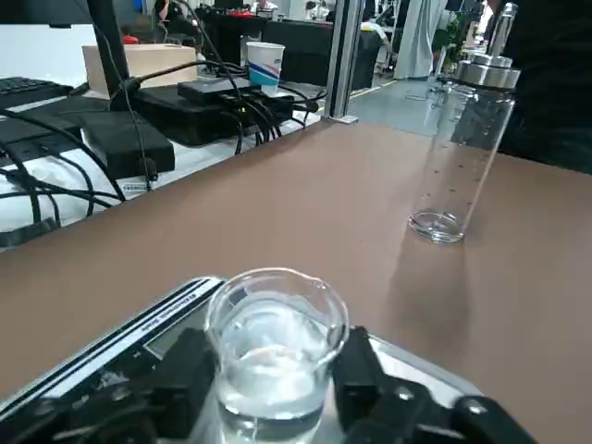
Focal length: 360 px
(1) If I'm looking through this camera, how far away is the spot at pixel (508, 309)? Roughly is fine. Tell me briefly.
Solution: 29 cm or so.
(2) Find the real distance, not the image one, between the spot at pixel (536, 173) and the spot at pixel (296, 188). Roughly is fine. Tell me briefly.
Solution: Somewhere around 42 cm.
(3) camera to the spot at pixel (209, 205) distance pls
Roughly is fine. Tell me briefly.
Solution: Estimated at 39 cm.
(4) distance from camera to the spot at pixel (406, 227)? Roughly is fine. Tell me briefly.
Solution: Maybe 39 cm.
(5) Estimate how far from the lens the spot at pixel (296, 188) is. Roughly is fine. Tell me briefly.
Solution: 45 cm, roughly.
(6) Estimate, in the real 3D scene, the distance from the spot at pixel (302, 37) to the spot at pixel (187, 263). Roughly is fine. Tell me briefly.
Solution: About 554 cm, straight-line.
